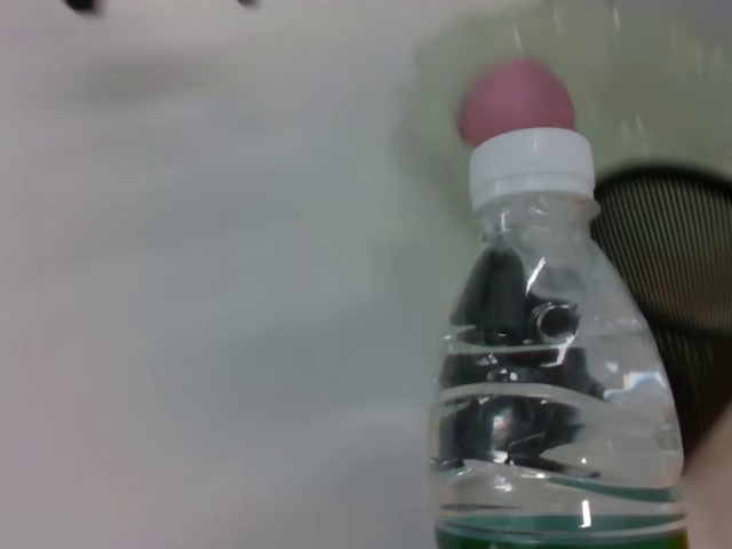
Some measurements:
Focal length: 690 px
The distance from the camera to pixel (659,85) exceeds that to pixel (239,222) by 2.4 inches.
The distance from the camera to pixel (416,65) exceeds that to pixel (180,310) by 2.6 inches.
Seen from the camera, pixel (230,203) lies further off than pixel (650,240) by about 3.9 inches.
